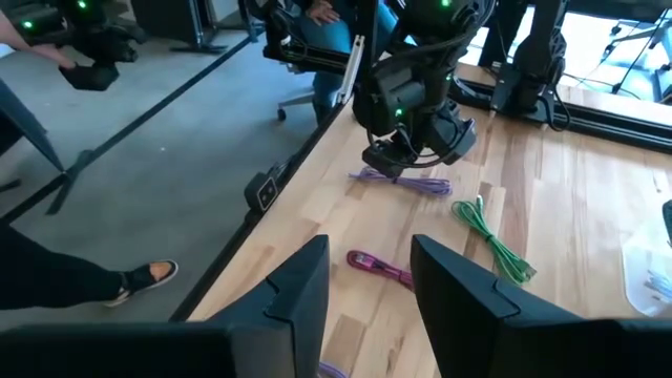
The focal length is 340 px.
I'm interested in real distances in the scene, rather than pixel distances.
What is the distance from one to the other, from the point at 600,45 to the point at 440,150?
126.36 inches

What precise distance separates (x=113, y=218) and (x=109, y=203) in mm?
108

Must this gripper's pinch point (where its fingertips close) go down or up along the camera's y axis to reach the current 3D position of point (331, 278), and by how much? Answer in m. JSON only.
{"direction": "down", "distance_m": 0.110}

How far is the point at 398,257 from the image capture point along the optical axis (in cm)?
51.3

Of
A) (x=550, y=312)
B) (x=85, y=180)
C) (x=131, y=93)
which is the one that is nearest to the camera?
(x=550, y=312)

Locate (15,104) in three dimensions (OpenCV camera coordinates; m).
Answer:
(-1.505, -0.390, 1.548)

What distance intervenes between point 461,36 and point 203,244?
139.0 centimetres

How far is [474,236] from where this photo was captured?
1.764 feet

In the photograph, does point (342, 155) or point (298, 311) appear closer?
point (298, 311)

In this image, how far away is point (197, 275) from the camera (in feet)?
4.493

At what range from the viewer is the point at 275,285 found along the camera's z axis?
0.071 m

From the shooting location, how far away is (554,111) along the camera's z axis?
28.49 inches

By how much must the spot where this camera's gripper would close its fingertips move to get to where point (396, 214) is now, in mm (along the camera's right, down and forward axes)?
(79, 23, 457)

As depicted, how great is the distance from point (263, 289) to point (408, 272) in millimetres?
452

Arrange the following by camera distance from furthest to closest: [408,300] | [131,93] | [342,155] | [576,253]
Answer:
[131,93] > [342,155] > [576,253] > [408,300]

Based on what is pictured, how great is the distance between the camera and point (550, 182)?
0.616 m

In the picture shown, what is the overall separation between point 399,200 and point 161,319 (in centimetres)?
112.7

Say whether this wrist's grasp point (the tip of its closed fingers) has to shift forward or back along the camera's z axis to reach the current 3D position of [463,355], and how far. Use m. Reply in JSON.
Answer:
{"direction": "back", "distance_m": 0.038}

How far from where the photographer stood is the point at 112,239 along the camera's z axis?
1.471m

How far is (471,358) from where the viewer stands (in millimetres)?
67

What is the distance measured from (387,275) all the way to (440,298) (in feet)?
1.382

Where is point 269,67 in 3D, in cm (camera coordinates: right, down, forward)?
(-52.1, -86.5, 241.2)

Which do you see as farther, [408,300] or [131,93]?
[131,93]

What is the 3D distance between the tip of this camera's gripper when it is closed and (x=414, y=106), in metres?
0.311

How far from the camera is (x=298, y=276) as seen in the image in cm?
7.5

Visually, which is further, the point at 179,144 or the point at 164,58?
the point at 164,58

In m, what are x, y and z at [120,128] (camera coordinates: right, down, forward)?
(-1.293, -0.353, 1.959)
